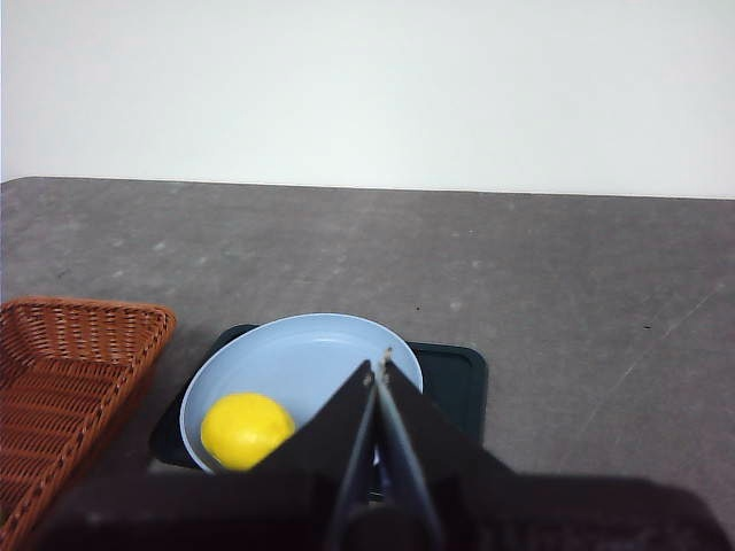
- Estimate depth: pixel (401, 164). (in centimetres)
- 78.7 cm
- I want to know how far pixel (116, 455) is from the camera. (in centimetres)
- 42.4 cm
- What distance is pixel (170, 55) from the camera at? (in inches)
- 30.5 in
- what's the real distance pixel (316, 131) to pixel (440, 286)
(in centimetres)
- 34.6 cm
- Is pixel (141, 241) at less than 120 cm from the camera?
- yes
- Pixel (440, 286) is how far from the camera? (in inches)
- 23.2 in
